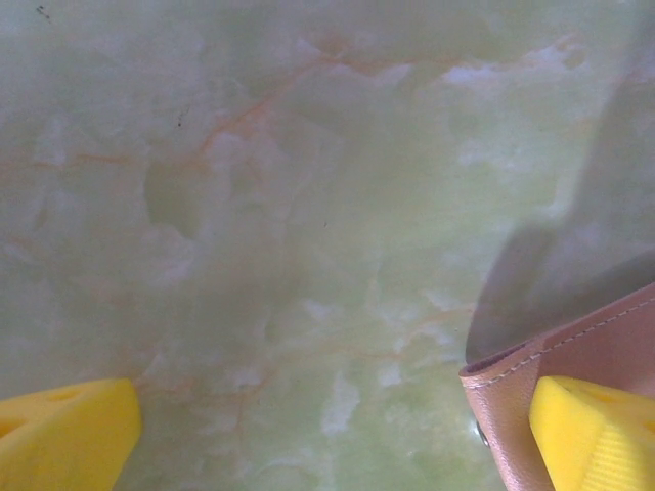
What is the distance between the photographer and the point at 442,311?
0.102 metres

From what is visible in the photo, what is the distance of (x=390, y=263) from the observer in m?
0.102

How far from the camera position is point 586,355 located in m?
0.094

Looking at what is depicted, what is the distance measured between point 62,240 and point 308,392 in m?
0.069

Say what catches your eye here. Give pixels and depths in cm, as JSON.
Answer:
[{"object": "card holder", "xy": [573, 353], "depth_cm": 9.3}]

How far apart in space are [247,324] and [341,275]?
2.6 cm

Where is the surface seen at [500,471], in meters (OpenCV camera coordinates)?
(0.041, 0.054, 0.095)

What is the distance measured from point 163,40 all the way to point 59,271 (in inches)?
2.46

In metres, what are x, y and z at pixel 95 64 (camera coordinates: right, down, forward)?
(-0.058, -0.045, 0.099)

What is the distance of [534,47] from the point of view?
0.361 ft

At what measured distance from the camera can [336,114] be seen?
104 millimetres

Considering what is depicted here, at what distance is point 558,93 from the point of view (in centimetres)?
11.0

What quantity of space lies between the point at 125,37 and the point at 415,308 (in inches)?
3.93

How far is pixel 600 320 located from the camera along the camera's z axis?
0.094 meters

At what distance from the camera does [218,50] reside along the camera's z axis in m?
0.102

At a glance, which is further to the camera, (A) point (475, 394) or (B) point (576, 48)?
(B) point (576, 48)
